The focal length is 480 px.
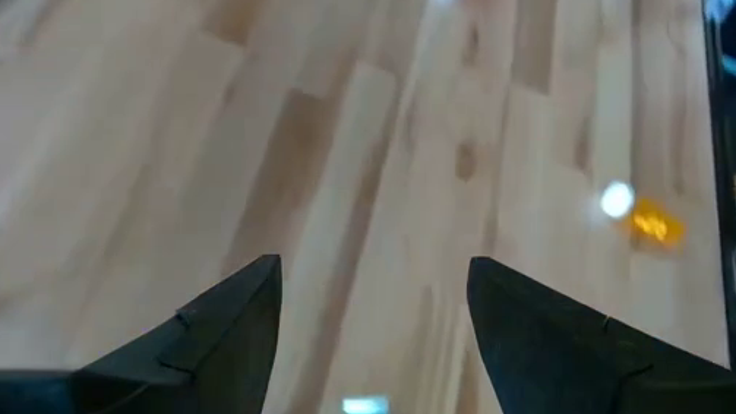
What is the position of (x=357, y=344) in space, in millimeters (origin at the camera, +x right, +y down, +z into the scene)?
(-7, 92, 318)

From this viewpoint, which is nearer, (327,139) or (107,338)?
(107,338)

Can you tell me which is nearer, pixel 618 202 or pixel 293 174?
pixel 293 174

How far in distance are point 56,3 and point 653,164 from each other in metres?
0.52

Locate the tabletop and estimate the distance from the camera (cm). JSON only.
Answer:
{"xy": [236, 149], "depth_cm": 33.5}

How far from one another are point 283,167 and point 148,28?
0.489 feet

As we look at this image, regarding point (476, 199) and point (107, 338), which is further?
point (476, 199)

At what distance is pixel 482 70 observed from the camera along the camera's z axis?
0.43 m

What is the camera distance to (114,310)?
279mm

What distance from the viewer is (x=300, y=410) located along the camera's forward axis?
0.964ft

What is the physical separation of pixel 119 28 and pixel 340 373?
0.967 ft

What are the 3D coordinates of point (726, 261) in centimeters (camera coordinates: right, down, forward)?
(31.7, 4.8, 43.5)

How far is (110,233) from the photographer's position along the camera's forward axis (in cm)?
29.2

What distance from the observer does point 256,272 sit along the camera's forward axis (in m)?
0.09

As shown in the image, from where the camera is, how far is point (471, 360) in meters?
0.34

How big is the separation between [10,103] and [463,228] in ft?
1.08

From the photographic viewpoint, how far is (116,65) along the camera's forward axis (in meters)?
0.33

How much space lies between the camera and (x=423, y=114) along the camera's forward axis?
394mm
